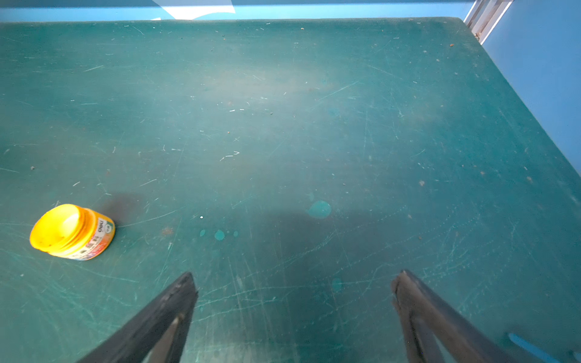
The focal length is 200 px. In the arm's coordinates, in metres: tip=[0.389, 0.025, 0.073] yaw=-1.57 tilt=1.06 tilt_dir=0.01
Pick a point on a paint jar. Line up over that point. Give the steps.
Paint jar: pixel (73, 232)
Where the gripper would land: (294, 297)
Offset right in the picture ≈ -0.156 m
Offset up in the picture ≈ 0.034 m
Picture right, in the arm's axes = (cos(yaw), sin(yaw)) = (cos(-1.57), sin(-1.57)) = (0.001, -1.000)
Picture up, in the arm's axes = (-sin(yaw), cos(yaw)) = (1.000, 0.001)
Move = offset right × picture right + offset up × picture up = -0.156 × (0.001, -1.000) + 0.034 × (1.000, 0.001) = (0.034, 0.156) m
Target = tip + move = (0.389, 0.025) + (0.034, 0.156) = (0.423, 0.181) m
Distance to move = √(0.034² + 0.156²) = 0.160 m
Lined up to begin with (within 0.02 m)? 0.160 ≥ 0.02, so no
